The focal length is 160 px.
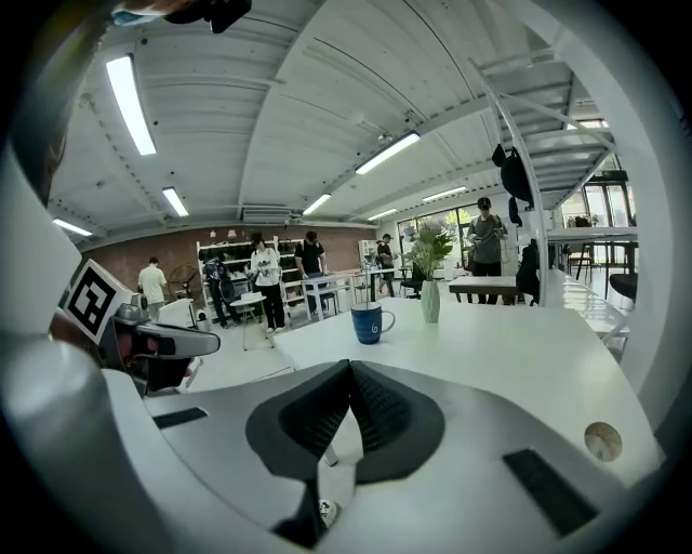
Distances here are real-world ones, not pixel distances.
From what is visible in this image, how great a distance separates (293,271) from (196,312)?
3073 millimetres

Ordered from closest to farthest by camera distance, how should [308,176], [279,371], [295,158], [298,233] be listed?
[279,371] → [295,158] → [308,176] → [298,233]

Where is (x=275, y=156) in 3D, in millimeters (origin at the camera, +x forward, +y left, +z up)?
(2463, 1313, 2292)

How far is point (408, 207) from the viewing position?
16.855 feet

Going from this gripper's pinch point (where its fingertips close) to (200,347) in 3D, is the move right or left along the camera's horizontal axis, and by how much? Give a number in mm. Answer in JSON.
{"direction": "left", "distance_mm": 194}

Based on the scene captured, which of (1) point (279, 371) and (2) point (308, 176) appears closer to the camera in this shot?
(1) point (279, 371)

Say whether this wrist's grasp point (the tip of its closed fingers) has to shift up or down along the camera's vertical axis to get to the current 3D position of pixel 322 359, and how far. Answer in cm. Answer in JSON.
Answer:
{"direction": "down", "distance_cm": 14.4}

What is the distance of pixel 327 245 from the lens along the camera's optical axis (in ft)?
18.803

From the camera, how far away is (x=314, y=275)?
10.683 ft

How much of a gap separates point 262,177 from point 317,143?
153.0 cm

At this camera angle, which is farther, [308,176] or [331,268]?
[331,268]

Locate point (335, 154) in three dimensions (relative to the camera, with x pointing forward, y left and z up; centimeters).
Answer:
(272.6, 20.6, 245.7)

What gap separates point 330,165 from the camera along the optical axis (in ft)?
10.071

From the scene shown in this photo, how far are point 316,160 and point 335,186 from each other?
1.036m

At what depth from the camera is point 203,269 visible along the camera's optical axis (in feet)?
11.630

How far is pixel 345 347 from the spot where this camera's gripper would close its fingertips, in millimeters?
350

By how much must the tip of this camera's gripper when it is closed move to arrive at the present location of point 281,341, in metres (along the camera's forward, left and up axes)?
(0.400, 0.208, -0.150)

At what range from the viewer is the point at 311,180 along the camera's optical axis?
3.595 meters

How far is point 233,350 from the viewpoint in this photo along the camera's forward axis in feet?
7.302

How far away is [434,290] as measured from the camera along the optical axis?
0.481 meters

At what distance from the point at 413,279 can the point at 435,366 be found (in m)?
3.751

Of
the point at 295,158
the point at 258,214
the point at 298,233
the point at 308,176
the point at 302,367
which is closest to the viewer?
the point at 302,367

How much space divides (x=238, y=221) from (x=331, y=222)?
320.5cm

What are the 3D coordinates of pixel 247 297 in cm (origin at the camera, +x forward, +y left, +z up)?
(225.1, 149.9, -25.2)

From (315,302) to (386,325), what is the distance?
9.440 feet

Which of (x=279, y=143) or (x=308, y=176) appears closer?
(x=279, y=143)

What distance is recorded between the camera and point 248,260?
166.87 inches
